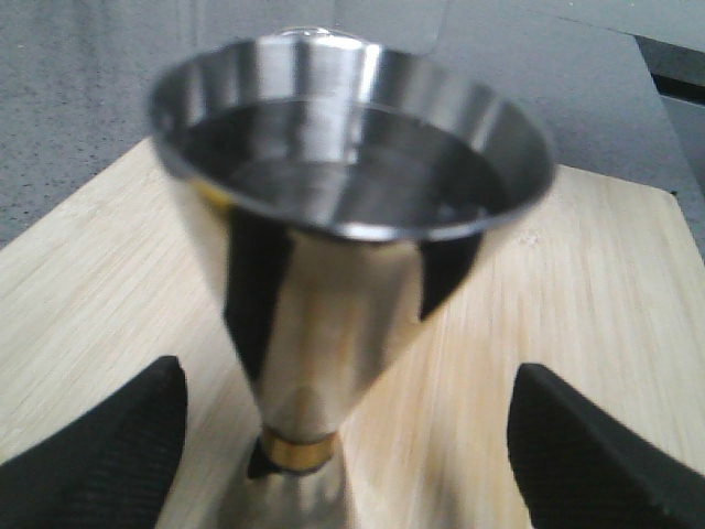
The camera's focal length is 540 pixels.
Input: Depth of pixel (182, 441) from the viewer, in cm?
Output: 10.7 centimeters
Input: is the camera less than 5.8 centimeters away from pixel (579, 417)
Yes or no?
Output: no
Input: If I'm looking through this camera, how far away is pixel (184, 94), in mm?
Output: 67 millimeters
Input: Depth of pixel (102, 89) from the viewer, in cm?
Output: 34.2 centimeters
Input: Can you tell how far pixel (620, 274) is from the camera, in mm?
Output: 246 millimeters
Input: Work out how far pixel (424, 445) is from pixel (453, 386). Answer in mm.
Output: 26 millimeters
